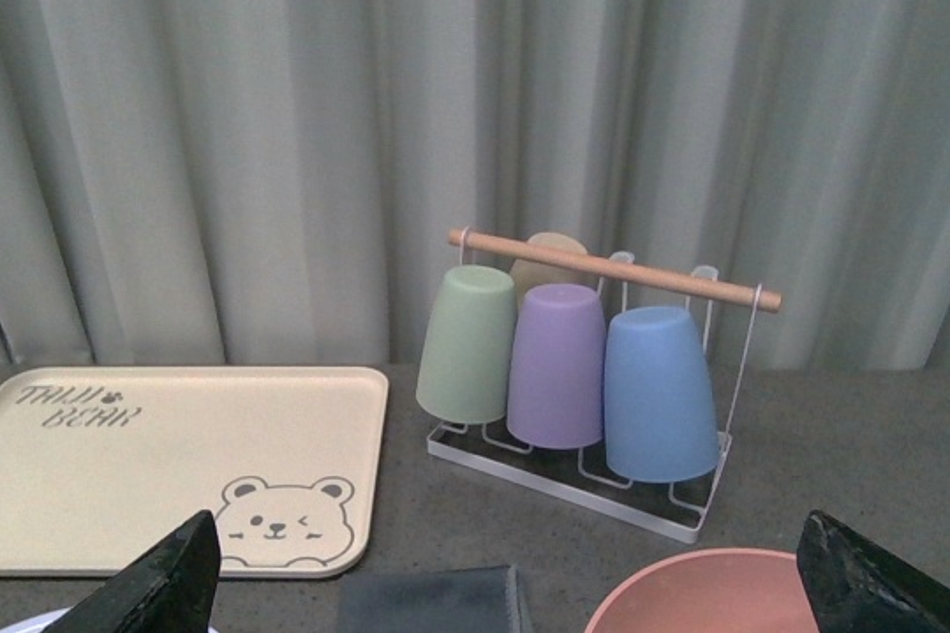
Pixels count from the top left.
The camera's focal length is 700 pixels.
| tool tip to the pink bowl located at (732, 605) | 33.3 centimetres |
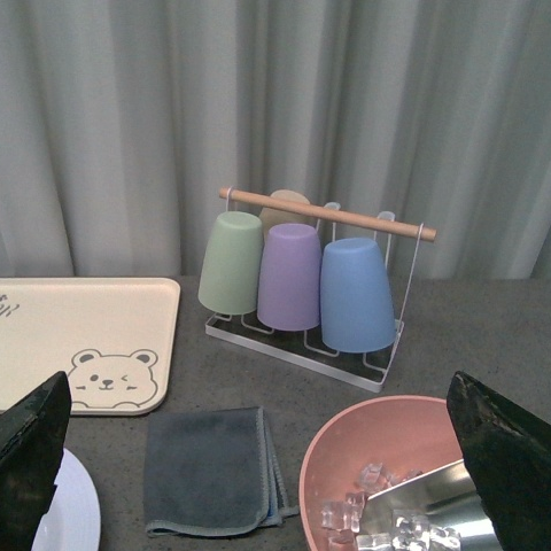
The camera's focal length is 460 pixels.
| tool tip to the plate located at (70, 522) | 33.4 centimetres |
